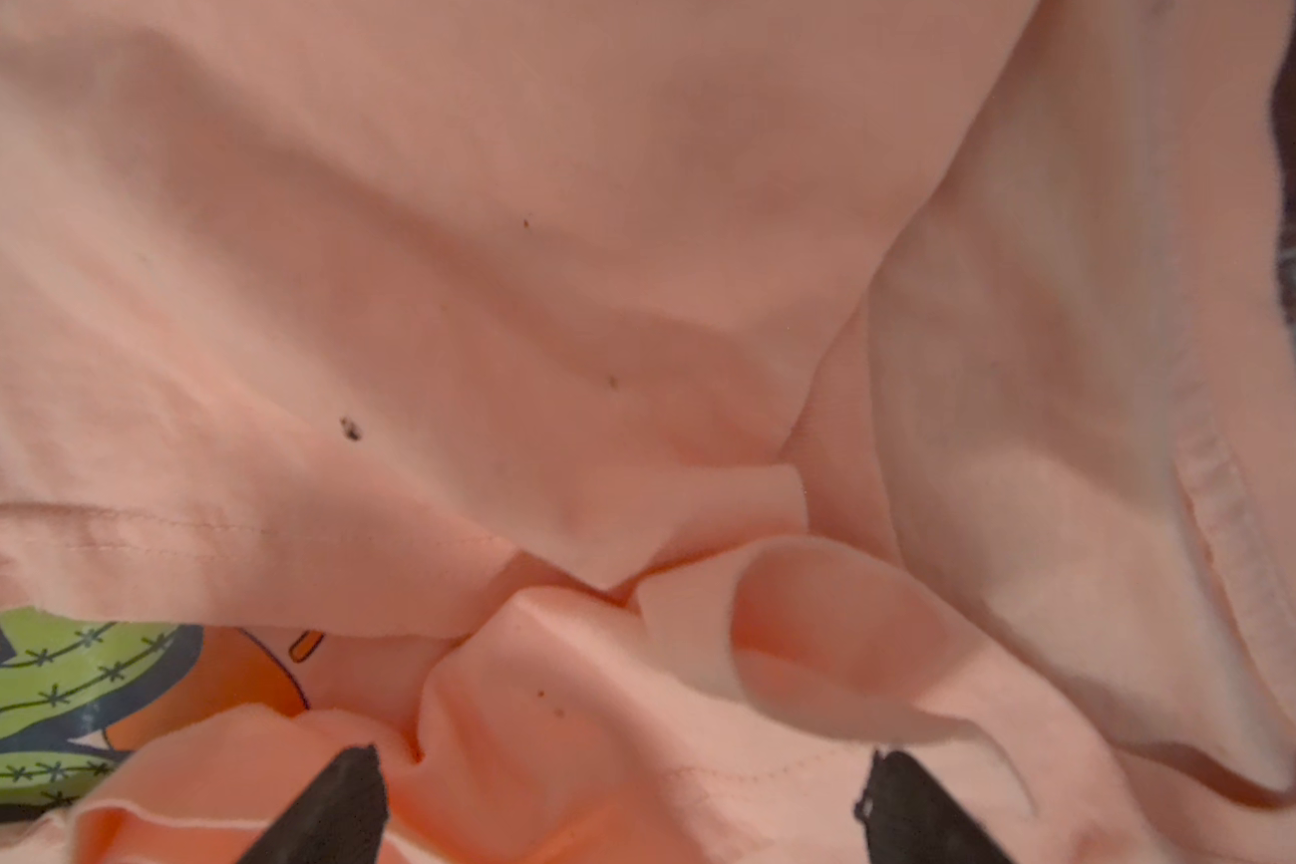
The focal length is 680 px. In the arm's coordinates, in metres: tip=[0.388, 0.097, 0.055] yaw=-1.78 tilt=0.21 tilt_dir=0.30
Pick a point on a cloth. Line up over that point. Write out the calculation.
Cloth: pixel (576, 231)
Where the gripper would land: (625, 655)
Gap right in the image ~ -0.010 m
Gap up in the image ~ 0.067 m
Image right, in the arm's axes = (cos(yaw), sin(yaw)) = (cos(-1.78), sin(-1.78)) = (-0.208, -0.978)
Image up, in the arm's axes = (-sin(yaw), cos(yaw)) = (0.978, -0.208)
Move = gap right * image right + gap up * image up = -0.010 * (-0.208, -0.978) + 0.067 * (0.978, -0.208) = (0.068, -0.004) m
Target = tip + move = (0.388, 0.097) + (0.068, -0.004) = (0.456, 0.093) m
Distance to move = sqrt(0.068**2 + (-0.004)**2) = 0.068 m
Lined up already (within 0.02 m)? 0.068 >= 0.02, so no
